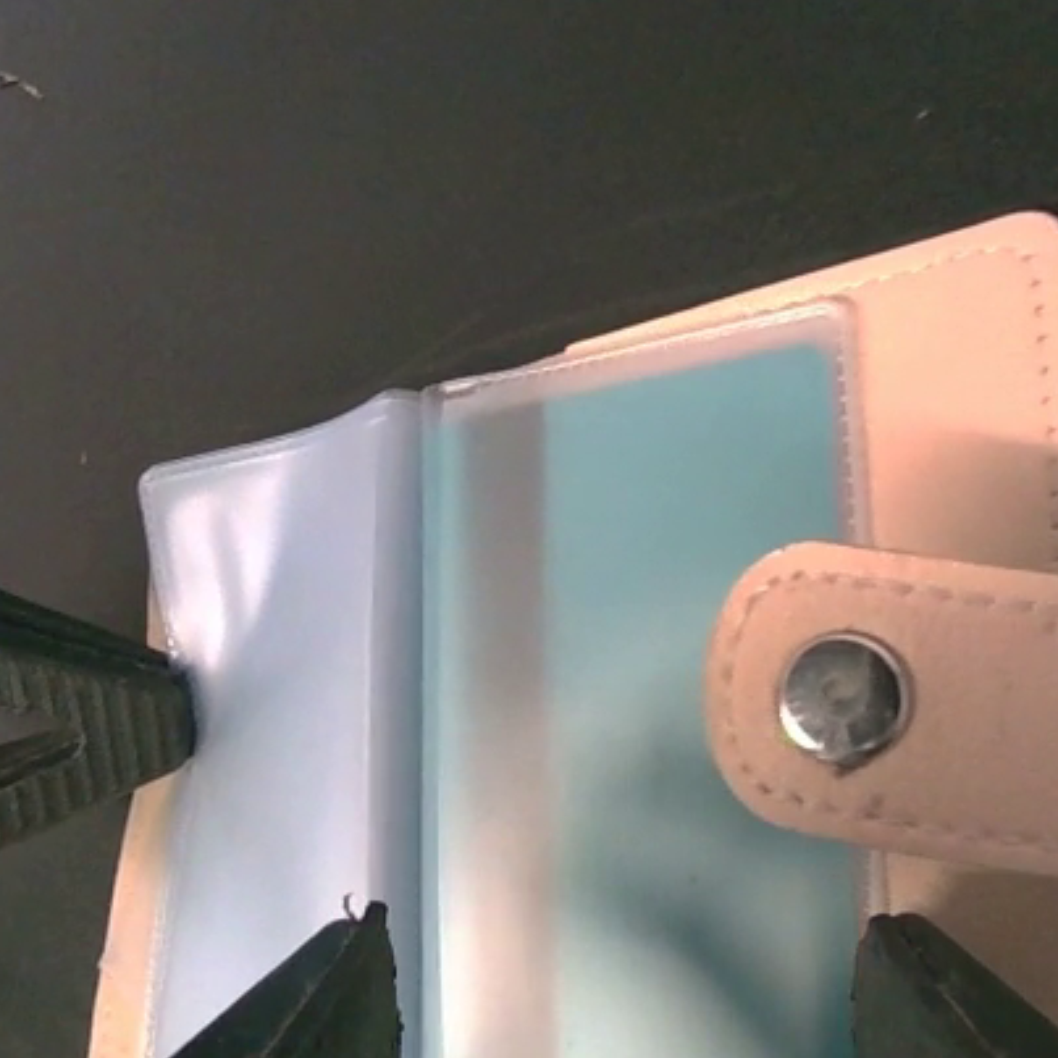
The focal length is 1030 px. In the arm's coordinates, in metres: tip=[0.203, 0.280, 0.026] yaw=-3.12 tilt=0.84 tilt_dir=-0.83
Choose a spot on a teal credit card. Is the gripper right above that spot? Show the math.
Teal credit card: pixel (639, 977)
Going straight down, the gripper lands at: (712, 948)
Error right in the image ≈ -0.009 m
Error up in the image ≈ -0.005 m
Image right, in the arm's axes = (cos(yaw), sin(yaw)) = (cos(-3.12), sin(-3.12)) = (-1.000, -0.022)
Image up, in the arm's axes = (-sin(yaw), cos(yaw)) = (0.022, -1.000)
Move = error right × image right + error up × image up = -0.009 × (-1.000, -0.022) + (-0.005) × (0.022, -1.000) = (0.009, 0.005) m
Target = tip + move = (0.203, 0.280) + (0.009, 0.005) = (0.212, 0.285) m
Length of the move = √(0.009² + 0.005²) = 0.010 m
Lined up (within 0.02 m)? 0.010 < 0.02, so yes
